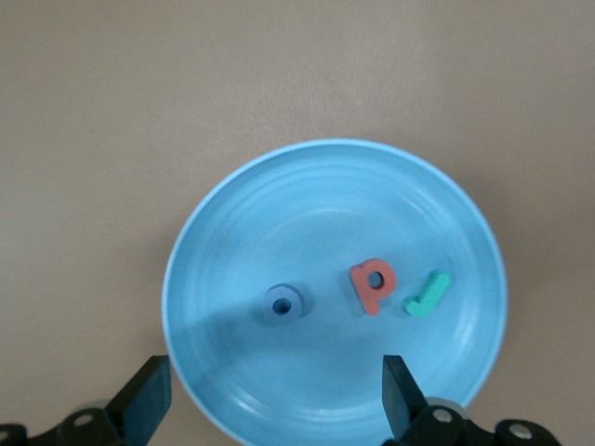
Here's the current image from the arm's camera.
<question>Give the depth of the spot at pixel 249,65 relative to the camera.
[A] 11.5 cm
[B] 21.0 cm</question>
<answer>[B]</answer>
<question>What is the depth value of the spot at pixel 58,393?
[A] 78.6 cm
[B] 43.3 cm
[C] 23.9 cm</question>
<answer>[C]</answer>
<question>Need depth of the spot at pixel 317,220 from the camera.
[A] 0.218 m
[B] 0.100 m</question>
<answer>[A]</answer>
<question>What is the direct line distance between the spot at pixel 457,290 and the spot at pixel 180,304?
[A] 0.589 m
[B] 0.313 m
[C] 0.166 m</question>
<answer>[C]</answer>
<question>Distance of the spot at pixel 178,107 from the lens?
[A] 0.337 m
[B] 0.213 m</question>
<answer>[B]</answer>
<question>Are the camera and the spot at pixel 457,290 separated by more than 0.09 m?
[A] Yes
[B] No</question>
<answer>[A]</answer>
